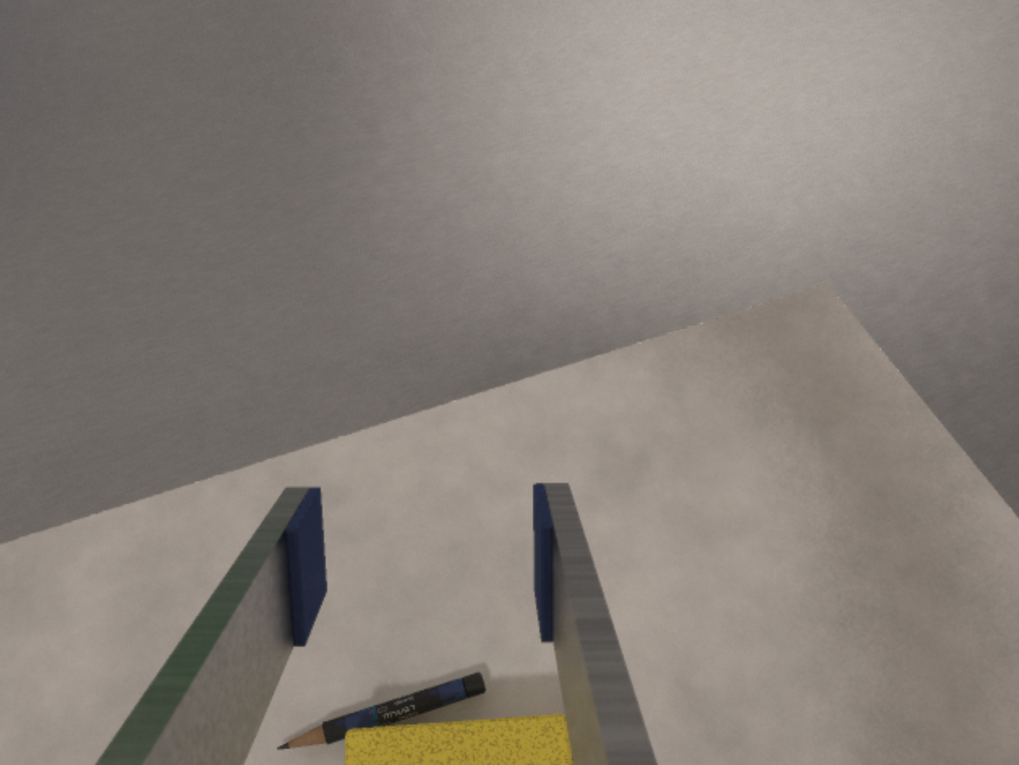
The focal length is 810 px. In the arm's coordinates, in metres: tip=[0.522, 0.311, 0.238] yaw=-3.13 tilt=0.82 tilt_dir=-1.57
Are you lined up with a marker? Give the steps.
Marker: pixel (392, 710)
Spot straight below the gripper: below the picture
Error right in the picture ≈ -0.039 m
Error up in the picture ≈ 0.043 m
Picture right, in the arm's axes = (cos(yaw), sin(yaw)) = (cos(-3.13), sin(-3.13)) = (-1.000, -0.012)
Picture up, in the arm's axes = (-sin(yaw), cos(yaw)) = (0.012, -1.000)
Move = error right × picture right + error up × picture up = -0.039 × (-1.000, -0.012) + 0.043 × (0.012, -1.000) = (0.040, -0.043) m
Target = tip + move = (0.522, 0.311) + (0.040, -0.043) = (0.562, 0.268) m
Length of the move = √(0.040² + (-0.043)²) = 0.059 m
Lined up (within 0.02 m)? 0.059 ≥ 0.02, so no
